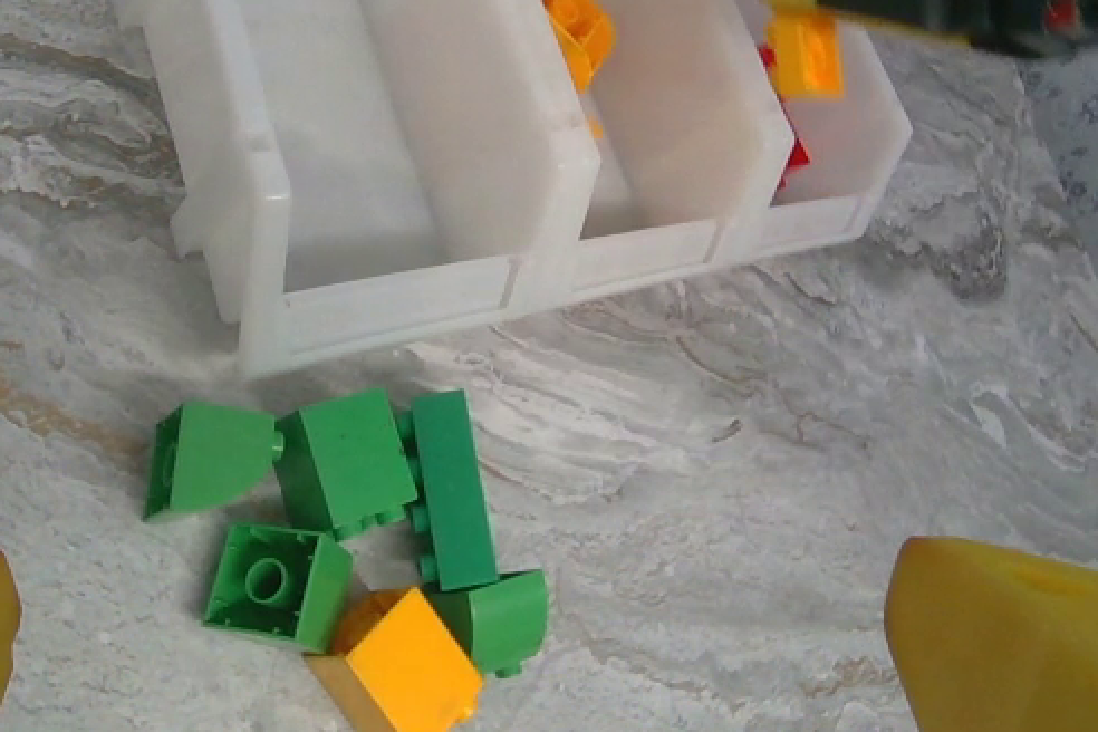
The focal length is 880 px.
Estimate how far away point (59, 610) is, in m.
0.247
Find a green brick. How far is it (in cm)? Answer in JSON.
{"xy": [217, 451], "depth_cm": 25.5}
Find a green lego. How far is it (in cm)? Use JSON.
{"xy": [282, 576], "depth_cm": 26.5}
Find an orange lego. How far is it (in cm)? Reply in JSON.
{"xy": [396, 675], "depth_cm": 25.9}
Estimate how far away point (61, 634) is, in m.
0.246
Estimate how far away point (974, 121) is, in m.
0.675
